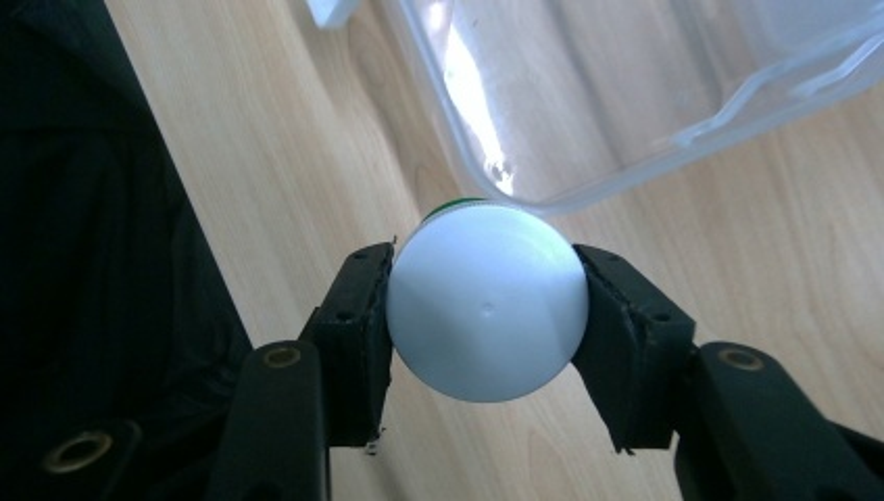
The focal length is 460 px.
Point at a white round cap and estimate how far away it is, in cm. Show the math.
Location: (484, 303)
Endpoints: (388, 301), (588, 301)
Size in the image = 588 − 388 = 200 px
Physical size ≈ 3.9 cm
Distance from the camera = focal length × physical size / size in the image = 460 × 3.9 / 200 = 9.0 cm
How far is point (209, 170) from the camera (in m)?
0.270
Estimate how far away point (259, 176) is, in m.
0.271
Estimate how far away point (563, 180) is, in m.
0.276
